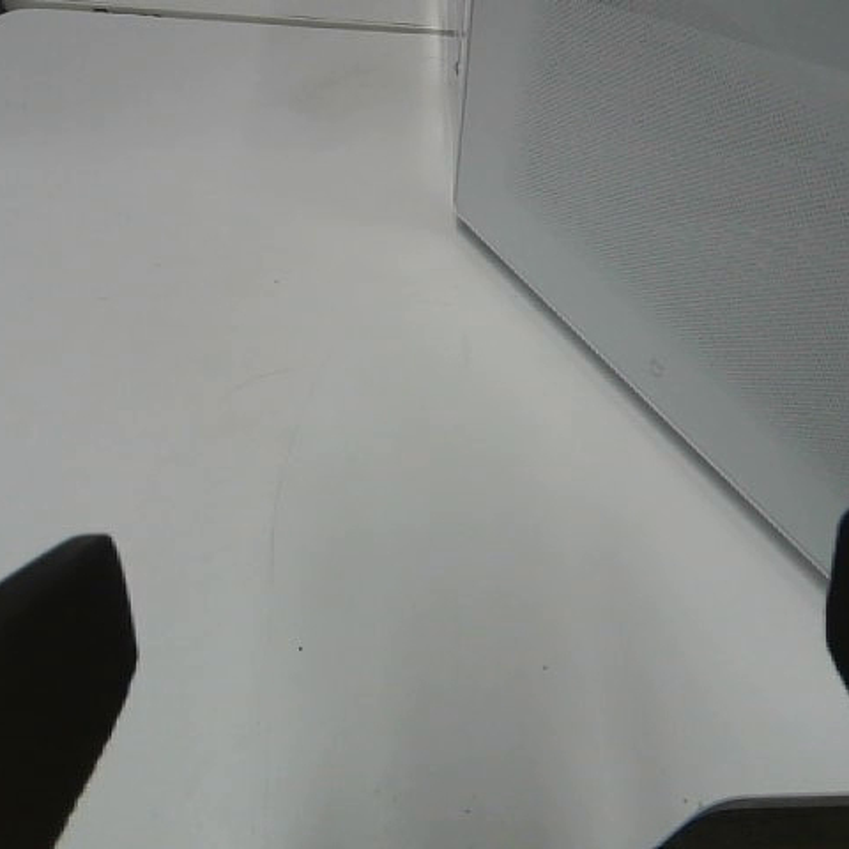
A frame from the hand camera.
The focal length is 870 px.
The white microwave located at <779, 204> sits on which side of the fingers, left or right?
Right
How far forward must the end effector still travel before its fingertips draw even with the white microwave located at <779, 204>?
232 millimeters
